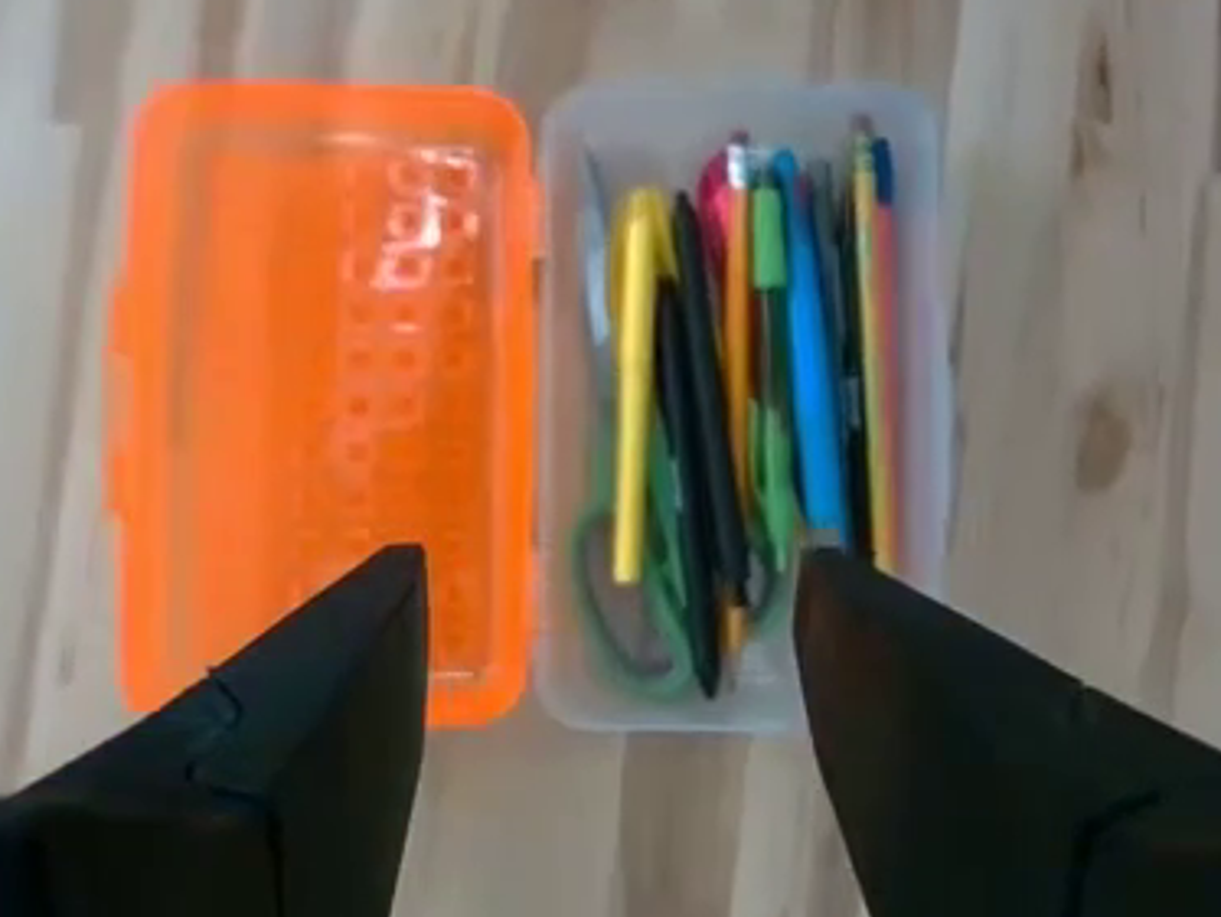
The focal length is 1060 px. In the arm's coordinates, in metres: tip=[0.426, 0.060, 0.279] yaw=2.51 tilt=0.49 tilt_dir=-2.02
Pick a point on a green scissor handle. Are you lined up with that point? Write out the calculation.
Green scissor handle: at (605, 556)
Going straight down, the gripper lands at: (639, 578)
Offset right in the image ~ -0.011 m
Offset up in the image ~ 0.008 m
Image right, in the arm's axes = (cos(yaw), sin(yaw)) = (cos(2.51), sin(2.51)) = (-0.807, 0.590)
Image up, in the arm's axes = (-sin(yaw), cos(yaw)) = (-0.590, -0.807)
Move = offset right * image right + offset up * image up = -0.011 * (-0.807, 0.590) + 0.008 * (-0.590, -0.807) = (0.004, -0.013) m
Target = tip + move = (0.426, 0.060) + (0.004, -0.013) = (0.430, 0.047) m
Distance to move = sqrt(0.004**2 + (-0.013)**2) = 0.014 m
Lined up (within 0.02 m)? 0.014 < 0.02, so yes
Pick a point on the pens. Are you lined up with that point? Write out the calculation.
Pens: at (804, 367)
Going straight down, the gripper lands at: (639, 578)
Offset right in the image ~ 0.057 m
Offset up in the image ~ 0.070 m
Image right, in the arm's axes = (cos(yaw), sin(yaw)) = (cos(2.51), sin(2.51)) = (-0.807, 0.590)
Image up, in the arm's axes = (-sin(yaw), cos(yaw)) = (-0.590, -0.807)
Move = offset right * image right + offset up * image up = 0.057 * (-0.807, 0.590) + 0.070 * (-0.590, -0.807) = (-0.087, -0.023) m
Target = tip + move = (0.426, 0.060) + (-0.087, -0.023) = (0.339, 0.037) m
Distance to move = sqrt((-0.087)**2 + (-0.023)**2) = 0.090 m
Lined up (within 0.02 m)? 0.090 >= 0.02, so no
